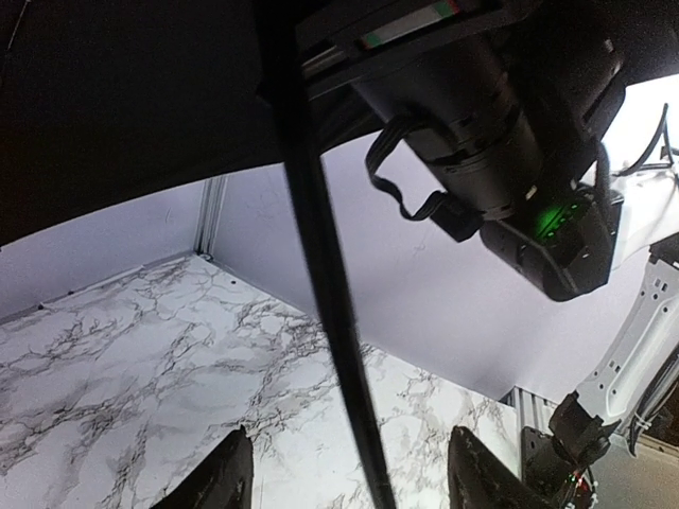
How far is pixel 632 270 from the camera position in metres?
0.490

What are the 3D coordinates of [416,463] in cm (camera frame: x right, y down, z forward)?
(8.8, 25.2, 39.2)

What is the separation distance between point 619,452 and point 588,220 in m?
0.643

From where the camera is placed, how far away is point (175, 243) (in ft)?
2.295

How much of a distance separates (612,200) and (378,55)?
0.519 ft

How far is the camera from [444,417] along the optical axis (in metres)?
0.484

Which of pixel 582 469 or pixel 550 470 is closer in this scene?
pixel 582 469

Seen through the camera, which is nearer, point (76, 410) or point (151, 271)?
point (76, 410)

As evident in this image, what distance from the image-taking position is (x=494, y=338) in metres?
0.605

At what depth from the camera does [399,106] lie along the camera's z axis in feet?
0.379

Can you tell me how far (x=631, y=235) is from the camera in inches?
6.90

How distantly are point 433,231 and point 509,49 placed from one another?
482mm

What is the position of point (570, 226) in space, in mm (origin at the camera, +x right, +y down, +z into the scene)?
(104, -16, 144)

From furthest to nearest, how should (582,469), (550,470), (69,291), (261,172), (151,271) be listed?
(261,172) > (151,271) > (69,291) > (550,470) > (582,469)

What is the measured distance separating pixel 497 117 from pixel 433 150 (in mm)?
28

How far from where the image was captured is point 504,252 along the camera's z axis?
0.193 metres

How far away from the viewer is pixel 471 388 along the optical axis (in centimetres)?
64.4
